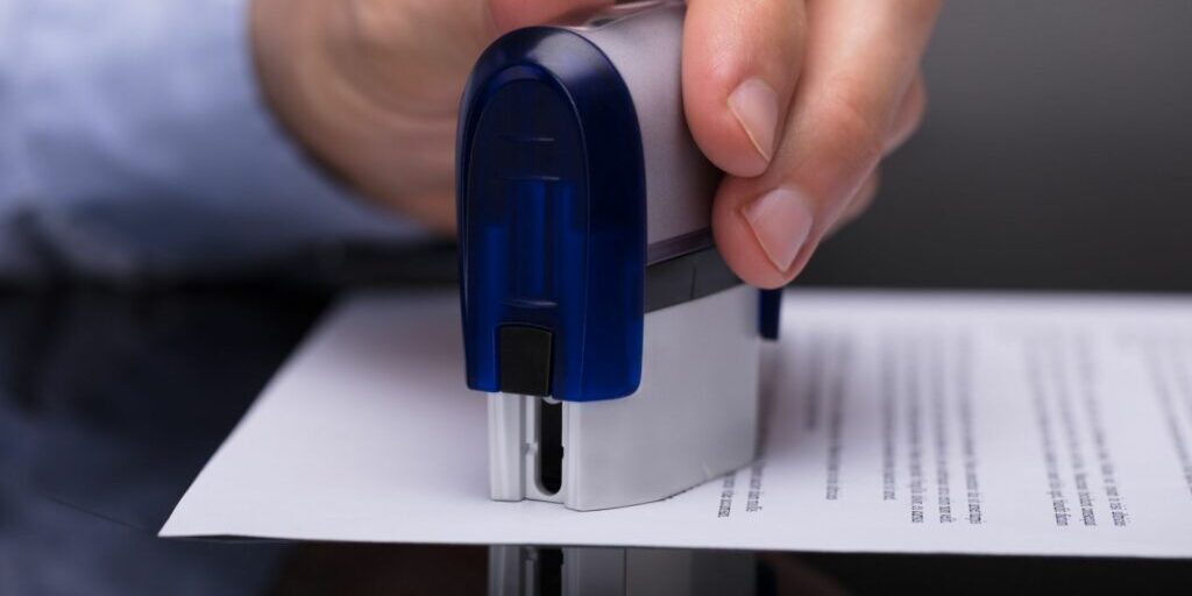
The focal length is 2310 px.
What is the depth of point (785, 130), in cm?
36.7
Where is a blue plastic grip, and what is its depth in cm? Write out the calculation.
Location: (553, 213)
Edge pixels: (536, 28), (567, 399)
Apparent size = √((567 − 536)² + (399 − 28)²) = 372 px
Physical size ≈ 5.5 cm
Distance = focal length × physical size ÷ apparent size = 2310 × 5.5 ÷ 372 = 34.2 cm
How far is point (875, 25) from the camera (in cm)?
38.1
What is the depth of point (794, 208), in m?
0.362
